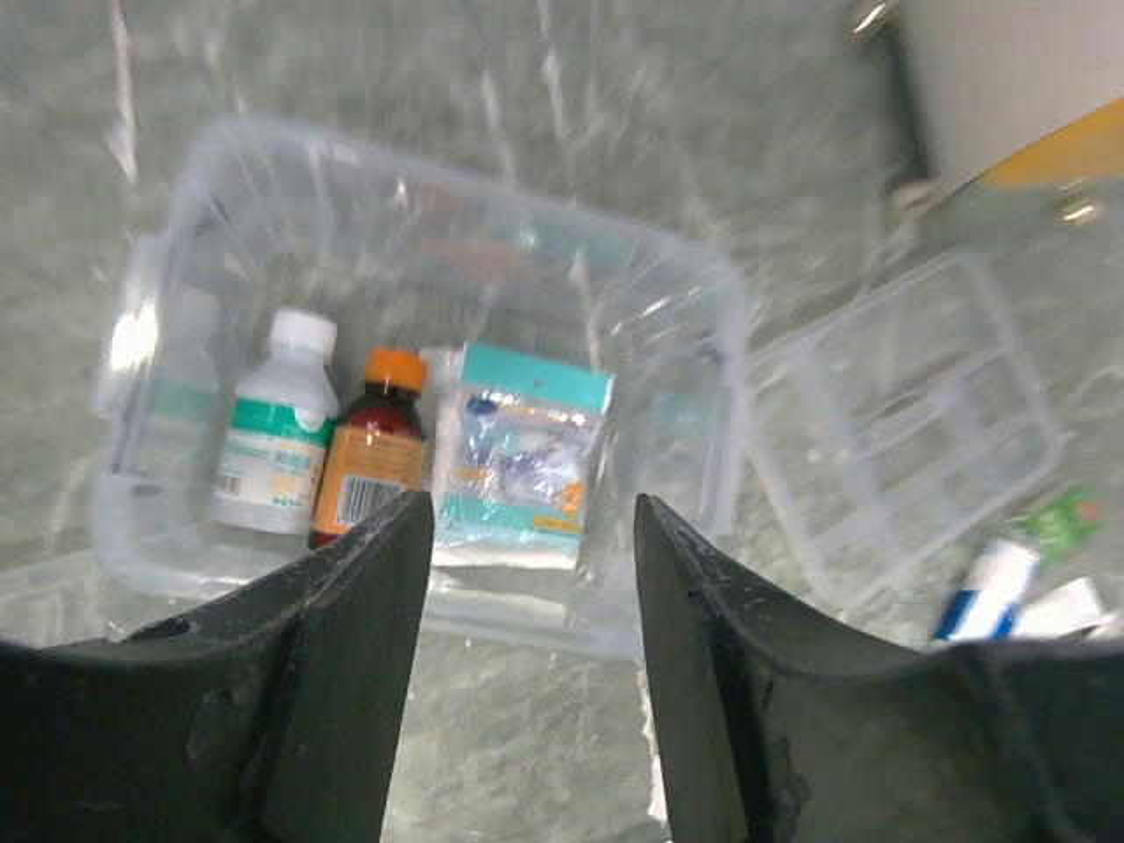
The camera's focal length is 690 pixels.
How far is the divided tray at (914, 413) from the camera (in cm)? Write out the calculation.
Actual span: about 16.8 cm
Edges: (837, 312), (958, 538)
Span in pixels = sqrt((958 - 837)^2 + (538 - 312)^2) = 256 px
Depth = focal length * actual span / span in pixels = 690 * 16.8 / 256 = 45.3 cm
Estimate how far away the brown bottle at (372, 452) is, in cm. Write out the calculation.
Actual span: about 4.2 cm
Edges: (331, 442), (421, 465)
Span in pixels = sqrt((421 - 331)^2 + (465 - 442)^2) = 93 px
Depth = focal length * actual span / span in pixels = 690 * 4.2 / 93 = 31.2 cm
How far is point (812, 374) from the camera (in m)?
0.43
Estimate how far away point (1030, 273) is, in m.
0.48
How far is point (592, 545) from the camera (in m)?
0.38
